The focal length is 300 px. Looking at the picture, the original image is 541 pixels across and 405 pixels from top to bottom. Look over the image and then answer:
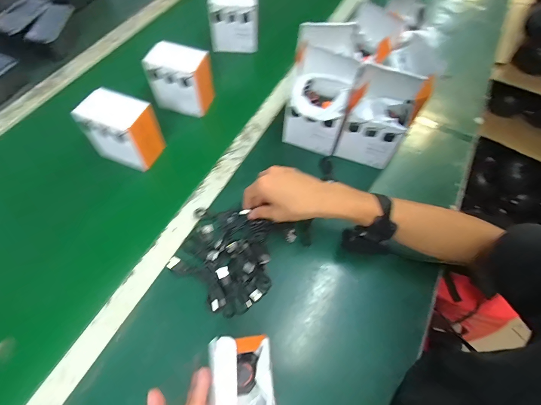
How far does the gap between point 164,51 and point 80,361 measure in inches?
20.37

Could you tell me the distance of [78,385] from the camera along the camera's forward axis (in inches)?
15.25

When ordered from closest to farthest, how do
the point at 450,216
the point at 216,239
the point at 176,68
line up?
1. the point at 450,216
2. the point at 216,239
3. the point at 176,68

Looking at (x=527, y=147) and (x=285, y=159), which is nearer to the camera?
(x=285, y=159)

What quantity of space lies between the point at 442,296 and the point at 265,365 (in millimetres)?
608

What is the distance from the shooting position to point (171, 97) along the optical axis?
59.6 centimetres

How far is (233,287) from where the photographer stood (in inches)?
17.96

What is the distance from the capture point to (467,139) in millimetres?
622

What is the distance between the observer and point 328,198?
431 mm

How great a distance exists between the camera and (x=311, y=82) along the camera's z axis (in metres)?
0.507

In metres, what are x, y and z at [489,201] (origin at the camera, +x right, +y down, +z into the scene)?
(0.739, -0.002, 1.023)

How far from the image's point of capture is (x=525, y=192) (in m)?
0.959

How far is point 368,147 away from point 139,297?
45.2 cm

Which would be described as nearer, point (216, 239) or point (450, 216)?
point (450, 216)

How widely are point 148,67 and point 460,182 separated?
0.625m

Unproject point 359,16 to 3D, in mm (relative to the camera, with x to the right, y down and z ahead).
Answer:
(184, -385, 626)

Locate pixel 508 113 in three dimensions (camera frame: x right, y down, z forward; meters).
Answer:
(0.773, -0.292, 0.986)

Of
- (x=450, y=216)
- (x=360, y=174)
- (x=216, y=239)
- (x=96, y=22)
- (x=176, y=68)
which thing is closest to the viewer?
(x=450, y=216)

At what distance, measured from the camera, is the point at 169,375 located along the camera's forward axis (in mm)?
404

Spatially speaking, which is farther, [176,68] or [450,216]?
[176,68]

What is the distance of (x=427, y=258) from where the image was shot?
17.42 inches

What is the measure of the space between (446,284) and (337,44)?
604mm

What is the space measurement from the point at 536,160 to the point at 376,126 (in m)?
0.777
